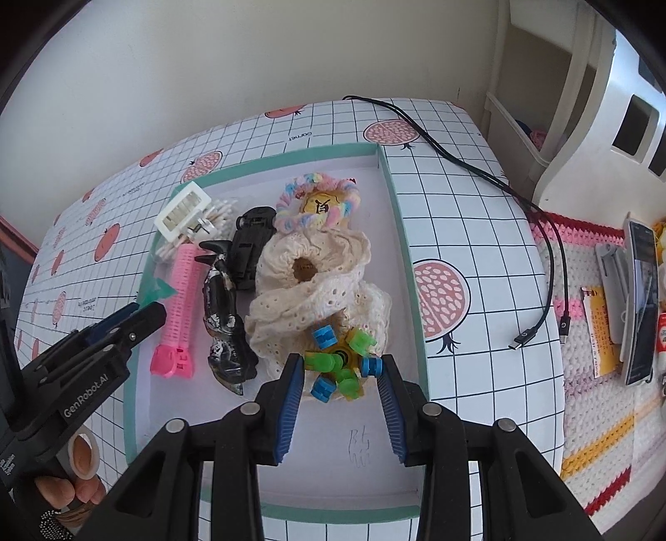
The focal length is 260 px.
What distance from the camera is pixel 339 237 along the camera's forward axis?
0.505ft

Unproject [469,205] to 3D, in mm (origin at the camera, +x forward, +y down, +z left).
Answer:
(207, -83, -123)

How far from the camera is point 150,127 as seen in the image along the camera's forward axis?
1.184 feet

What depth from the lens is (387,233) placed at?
0.657 ft

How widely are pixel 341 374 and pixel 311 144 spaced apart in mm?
266

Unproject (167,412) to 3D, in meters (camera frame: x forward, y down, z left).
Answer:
(0.167, 0.102, 0.146)

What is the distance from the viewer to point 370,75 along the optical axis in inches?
12.47

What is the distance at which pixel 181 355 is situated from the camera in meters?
0.164

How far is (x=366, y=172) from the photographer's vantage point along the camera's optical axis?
230 mm

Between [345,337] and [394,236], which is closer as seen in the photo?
[345,337]

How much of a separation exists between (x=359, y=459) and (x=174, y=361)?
0.145m

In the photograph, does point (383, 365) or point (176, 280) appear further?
point (176, 280)

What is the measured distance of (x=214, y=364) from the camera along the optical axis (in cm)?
14.8

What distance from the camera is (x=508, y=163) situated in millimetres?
300

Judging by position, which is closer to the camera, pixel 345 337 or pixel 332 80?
pixel 345 337

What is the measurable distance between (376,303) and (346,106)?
31.6cm

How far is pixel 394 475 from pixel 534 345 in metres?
0.141

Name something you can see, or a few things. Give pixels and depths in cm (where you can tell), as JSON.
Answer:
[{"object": "lace scrunchie", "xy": [316, 287]}, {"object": "spinner", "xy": [339, 362], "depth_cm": 12.3}]
